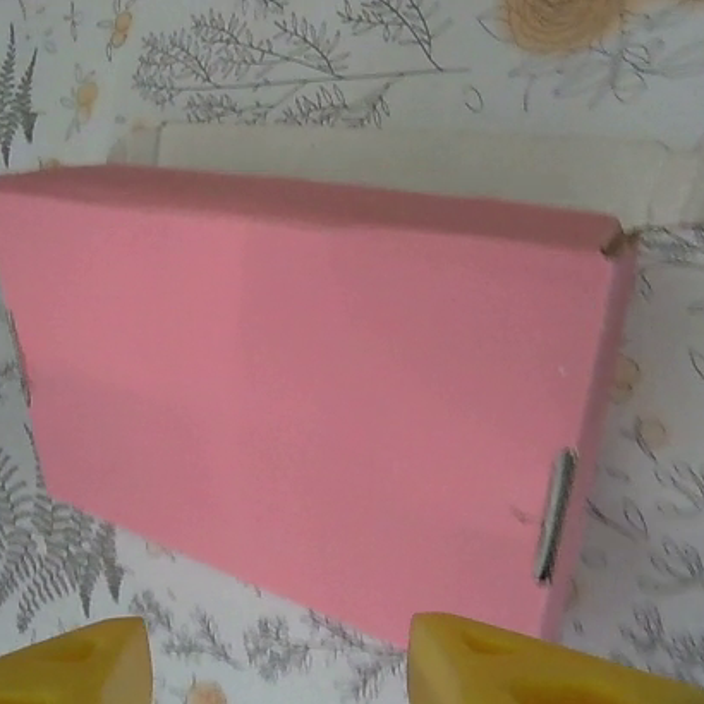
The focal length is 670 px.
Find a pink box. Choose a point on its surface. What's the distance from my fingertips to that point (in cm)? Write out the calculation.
Where the fingertips would meet: pixel (279, 646), depth ≈ 9.3 cm
Pink box: pixel (321, 387), depth ≈ 18.1 cm
Ahead = object depth - fingertip depth = 18.1 - 9.3 = 8.8 cm
Right of the fingertips ≈ 1.2 cm
Down from the fingertips ≈ -3.7 cm
Total distance = sqrt(ahead^2 + right^2 + down^2) = sqrt(8.8^2 + 1.2^2 + (-3.7)^2) = 9.6 cm
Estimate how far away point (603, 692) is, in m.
0.07
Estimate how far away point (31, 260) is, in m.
0.23
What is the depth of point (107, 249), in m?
0.20
